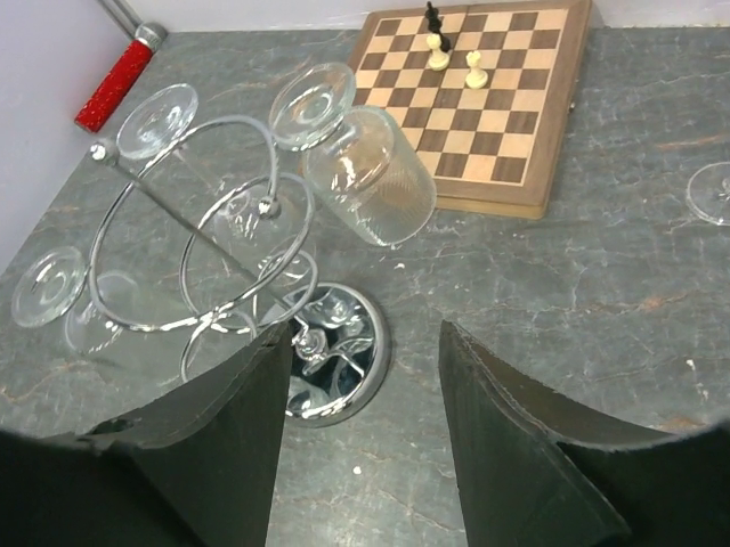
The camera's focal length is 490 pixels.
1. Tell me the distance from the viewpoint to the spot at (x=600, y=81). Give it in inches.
21.0in
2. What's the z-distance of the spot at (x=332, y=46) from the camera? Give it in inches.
28.2in
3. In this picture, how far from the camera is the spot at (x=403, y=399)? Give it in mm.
448mm
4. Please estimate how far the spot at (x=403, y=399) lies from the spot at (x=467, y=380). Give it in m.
0.355m
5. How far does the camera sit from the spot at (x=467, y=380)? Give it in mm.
105mm
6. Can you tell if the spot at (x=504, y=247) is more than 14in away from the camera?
Yes
